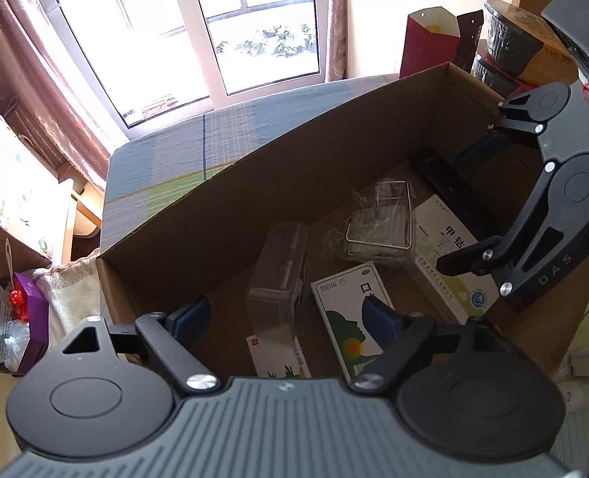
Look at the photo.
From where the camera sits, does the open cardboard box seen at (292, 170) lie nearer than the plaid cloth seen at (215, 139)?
Yes.
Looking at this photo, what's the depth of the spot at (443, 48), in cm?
The estimated depth of the spot at (443, 48) from the camera is 23.1 cm.
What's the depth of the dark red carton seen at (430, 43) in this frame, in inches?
From the lens, the dark red carton seen at (430, 43) is about 9.3 in away.
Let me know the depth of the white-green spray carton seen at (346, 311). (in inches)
The distance from the camera to the white-green spray carton seen at (346, 311) is 8.5 in.
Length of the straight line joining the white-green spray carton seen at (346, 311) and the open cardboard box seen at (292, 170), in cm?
Measured in 3D, the distance from the white-green spray carton seen at (346, 311) to the open cardboard box seen at (292, 170) is 11.5 cm.
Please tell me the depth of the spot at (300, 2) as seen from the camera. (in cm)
The estimated depth of the spot at (300, 2) from the camera is 109.9 cm.
